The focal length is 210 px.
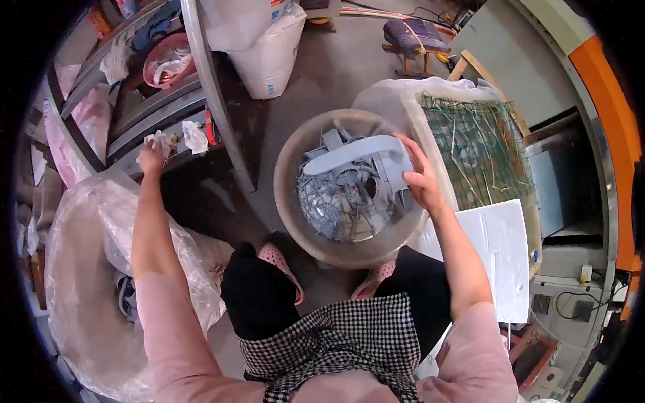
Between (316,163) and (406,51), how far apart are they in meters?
0.993

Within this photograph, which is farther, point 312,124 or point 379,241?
point 379,241

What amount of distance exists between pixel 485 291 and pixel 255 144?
87.7 cm

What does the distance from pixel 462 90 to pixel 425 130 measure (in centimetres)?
40.5

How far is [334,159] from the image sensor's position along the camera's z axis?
0.267 m

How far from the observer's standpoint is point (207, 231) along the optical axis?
765 mm

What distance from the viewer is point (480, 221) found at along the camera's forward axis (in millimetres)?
501

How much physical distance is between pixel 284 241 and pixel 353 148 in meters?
0.613

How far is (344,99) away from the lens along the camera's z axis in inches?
35.07

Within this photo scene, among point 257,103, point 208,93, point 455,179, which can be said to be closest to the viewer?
point 208,93

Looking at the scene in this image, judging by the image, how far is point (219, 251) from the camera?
664 mm

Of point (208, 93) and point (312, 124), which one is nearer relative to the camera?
point (208, 93)

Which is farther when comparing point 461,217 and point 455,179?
point 455,179

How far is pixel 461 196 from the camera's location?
0.695 metres

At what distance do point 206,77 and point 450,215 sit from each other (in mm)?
600

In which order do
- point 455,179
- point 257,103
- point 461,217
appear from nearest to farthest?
point 461,217
point 455,179
point 257,103

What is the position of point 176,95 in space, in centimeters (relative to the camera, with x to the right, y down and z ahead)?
(-51.4, -37.3, 45.8)

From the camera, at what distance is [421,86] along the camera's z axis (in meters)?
0.674

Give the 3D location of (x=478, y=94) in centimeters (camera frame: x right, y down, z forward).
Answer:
(75.1, -58.9, 74.4)

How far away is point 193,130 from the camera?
438mm

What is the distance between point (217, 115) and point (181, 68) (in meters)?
0.316

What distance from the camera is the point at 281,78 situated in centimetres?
73.0

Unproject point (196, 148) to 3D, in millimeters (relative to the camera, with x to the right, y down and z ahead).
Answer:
(-353, -155, 439)
